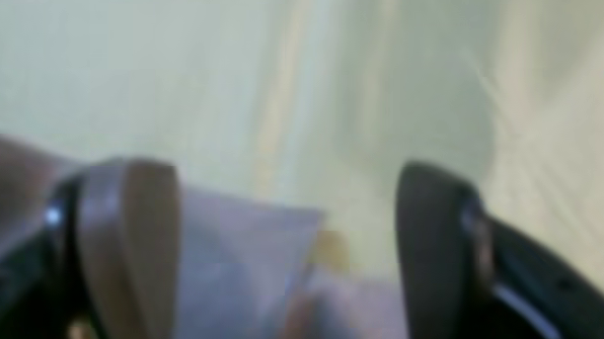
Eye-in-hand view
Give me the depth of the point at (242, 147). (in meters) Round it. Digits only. 0.21
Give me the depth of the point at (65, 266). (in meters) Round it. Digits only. 0.08
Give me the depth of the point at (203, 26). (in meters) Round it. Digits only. 0.23
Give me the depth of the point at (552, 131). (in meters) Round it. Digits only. 0.22
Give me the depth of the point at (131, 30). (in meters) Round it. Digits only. 0.23
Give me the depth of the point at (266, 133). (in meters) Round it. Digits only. 0.21
